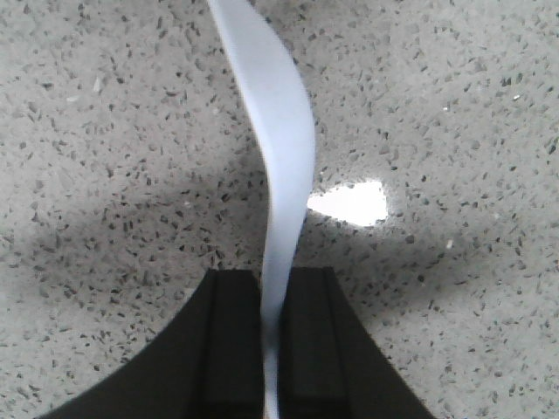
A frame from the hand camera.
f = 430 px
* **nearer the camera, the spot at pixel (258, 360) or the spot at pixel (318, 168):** The spot at pixel (258, 360).
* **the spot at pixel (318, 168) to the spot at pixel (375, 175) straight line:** 0.020 m.
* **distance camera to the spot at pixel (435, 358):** 0.155 m.
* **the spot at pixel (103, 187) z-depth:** 0.142 m.
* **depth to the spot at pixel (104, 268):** 0.146 m.
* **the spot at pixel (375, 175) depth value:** 0.145 m.
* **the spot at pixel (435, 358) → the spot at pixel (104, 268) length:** 0.120 m.
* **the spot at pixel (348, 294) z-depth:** 0.150 m.
